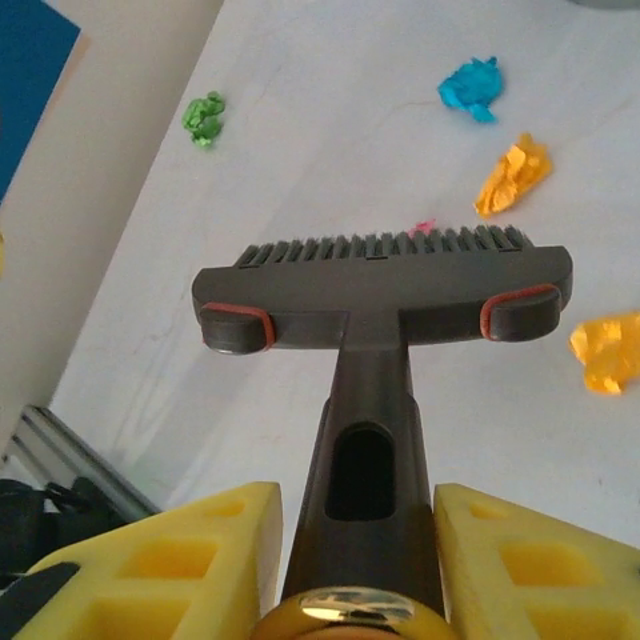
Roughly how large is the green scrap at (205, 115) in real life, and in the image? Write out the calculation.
Physical span: about 6.7 cm
Edge pixels: (192, 141), (217, 92)
Apparent span = sqrt((217 - 192)^2 + (141 - 92)^2) = 55 px
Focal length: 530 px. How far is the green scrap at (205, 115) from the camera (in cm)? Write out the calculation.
Depth = focal length * physical span / apparent span = 530 * 6.7 / 55 = 64.6 cm
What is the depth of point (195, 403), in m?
0.497
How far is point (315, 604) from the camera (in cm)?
6.3
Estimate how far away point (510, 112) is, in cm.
38.1
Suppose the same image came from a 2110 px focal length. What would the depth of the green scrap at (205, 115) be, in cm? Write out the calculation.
Depth = focal length * physical span / apparent span = 2110 * 6.7 / 55 = 257.0 cm
